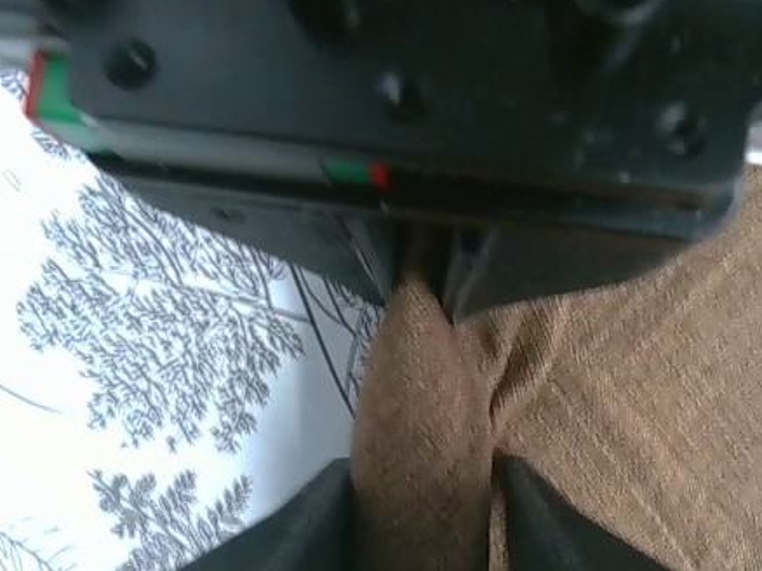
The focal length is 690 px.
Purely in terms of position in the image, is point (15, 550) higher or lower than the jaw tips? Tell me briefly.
In the image, point (15, 550) appears lower than the jaw tips.
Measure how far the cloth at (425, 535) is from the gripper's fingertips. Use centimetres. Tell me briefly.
2.1 centimeters from the fingertips.
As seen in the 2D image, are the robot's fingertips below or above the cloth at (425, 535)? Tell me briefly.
The robot's fingertips appear above the cloth at (425, 535) in the 2D image.
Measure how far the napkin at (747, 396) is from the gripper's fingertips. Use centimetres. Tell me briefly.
8.0 centimeters from the fingertips.
